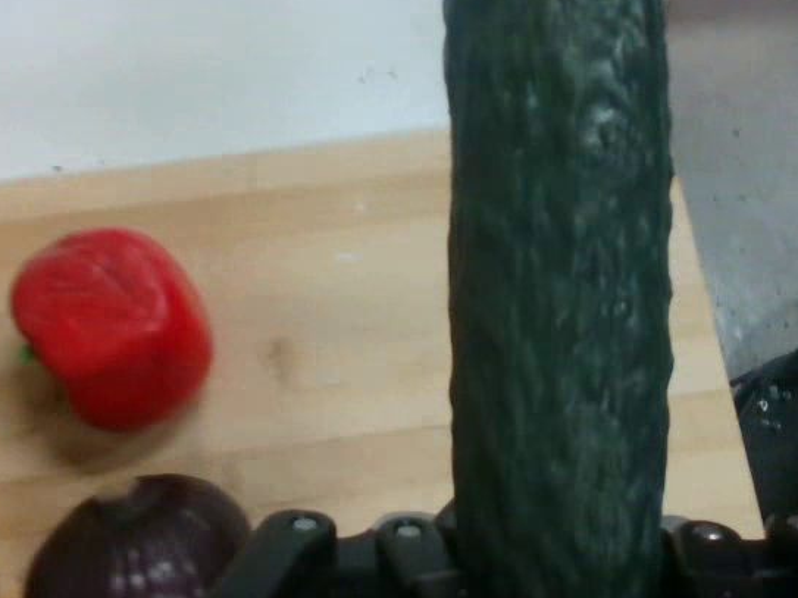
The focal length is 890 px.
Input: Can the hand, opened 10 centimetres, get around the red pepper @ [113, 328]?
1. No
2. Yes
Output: 2
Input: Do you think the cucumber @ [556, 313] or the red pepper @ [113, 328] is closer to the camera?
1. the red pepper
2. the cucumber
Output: 2
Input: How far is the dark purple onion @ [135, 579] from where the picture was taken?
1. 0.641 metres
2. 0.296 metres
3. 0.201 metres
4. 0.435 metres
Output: 2
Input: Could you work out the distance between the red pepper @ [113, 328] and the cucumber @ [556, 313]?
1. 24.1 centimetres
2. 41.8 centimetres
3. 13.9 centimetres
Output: 1
